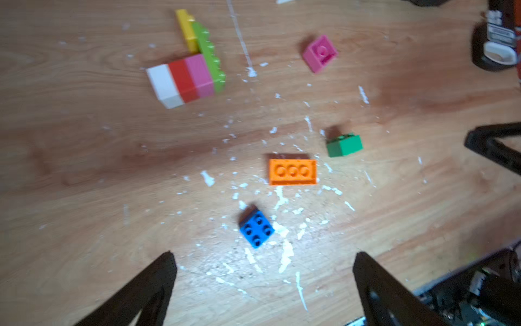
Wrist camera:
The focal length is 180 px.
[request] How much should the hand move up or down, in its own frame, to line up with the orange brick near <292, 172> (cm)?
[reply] Move the gripper 3.5 centimeters down.
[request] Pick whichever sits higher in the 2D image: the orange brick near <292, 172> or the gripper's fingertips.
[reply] The orange brick near <292, 172> is higher in the 2D image.
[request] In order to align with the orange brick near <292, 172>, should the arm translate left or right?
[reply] That's right.
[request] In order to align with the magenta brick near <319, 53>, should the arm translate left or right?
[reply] That's right.
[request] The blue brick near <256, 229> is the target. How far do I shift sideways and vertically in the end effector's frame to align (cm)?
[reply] It's 0.8 centimeters left and 7.9 centimeters down in the gripper's frame.
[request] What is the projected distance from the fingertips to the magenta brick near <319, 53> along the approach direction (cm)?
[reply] Around 21.2 centimeters to go.
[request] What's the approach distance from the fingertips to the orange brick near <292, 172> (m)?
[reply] Around 0.143 meters forward.
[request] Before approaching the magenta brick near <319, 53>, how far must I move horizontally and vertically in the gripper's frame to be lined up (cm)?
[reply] Move 7.4 centimeters right and 9.4 centimeters up.
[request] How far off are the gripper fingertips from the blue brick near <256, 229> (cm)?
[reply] 12.2 centimeters, roughly.
